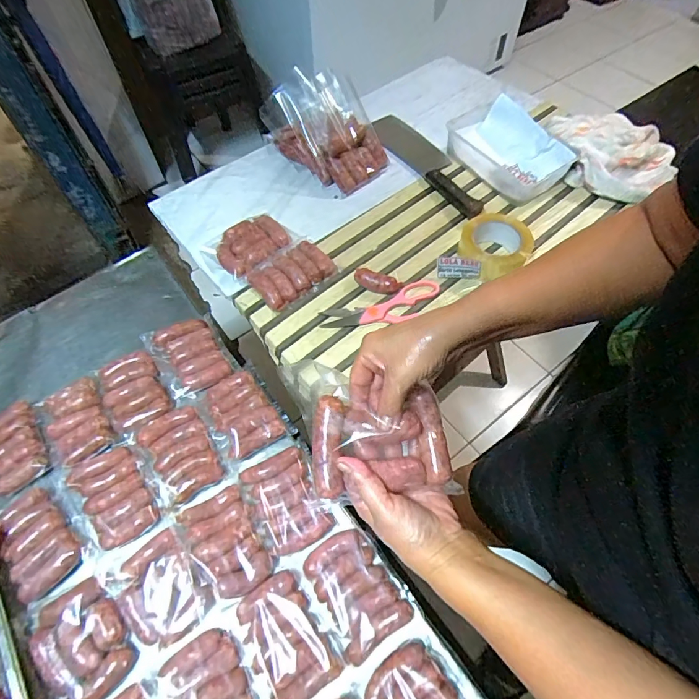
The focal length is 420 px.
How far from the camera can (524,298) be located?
363mm

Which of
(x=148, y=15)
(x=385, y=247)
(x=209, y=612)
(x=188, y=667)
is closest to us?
(x=188, y=667)

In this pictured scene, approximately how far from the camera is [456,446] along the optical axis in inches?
50.55

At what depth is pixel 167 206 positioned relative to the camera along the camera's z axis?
2.681 ft

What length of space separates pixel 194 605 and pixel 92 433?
0.284m

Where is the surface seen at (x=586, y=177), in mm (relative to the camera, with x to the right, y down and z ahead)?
(429, -311, 758)

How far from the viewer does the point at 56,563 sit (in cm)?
53.2

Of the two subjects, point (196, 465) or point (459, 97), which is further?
point (459, 97)

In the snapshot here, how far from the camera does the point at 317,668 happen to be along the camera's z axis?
479mm

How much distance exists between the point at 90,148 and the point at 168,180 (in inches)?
26.50

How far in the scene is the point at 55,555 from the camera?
0.537m

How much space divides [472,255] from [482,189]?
0.652ft

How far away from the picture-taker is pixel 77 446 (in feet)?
1.990

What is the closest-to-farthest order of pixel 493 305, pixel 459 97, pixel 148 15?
pixel 493 305, pixel 459 97, pixel 148 15

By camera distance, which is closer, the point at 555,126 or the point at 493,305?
the point at 493,305

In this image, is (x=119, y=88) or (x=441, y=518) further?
(x=119, y=88)

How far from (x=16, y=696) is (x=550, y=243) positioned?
946 mm

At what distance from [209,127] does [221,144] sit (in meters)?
0.106

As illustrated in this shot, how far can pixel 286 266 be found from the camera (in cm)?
68.2

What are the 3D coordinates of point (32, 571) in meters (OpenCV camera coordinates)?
(-0.401, 0.280, 0.530)

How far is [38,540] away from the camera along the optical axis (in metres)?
0.547

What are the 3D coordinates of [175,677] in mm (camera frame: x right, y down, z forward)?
(-198, 373, 478)

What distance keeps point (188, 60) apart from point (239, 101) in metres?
0.278
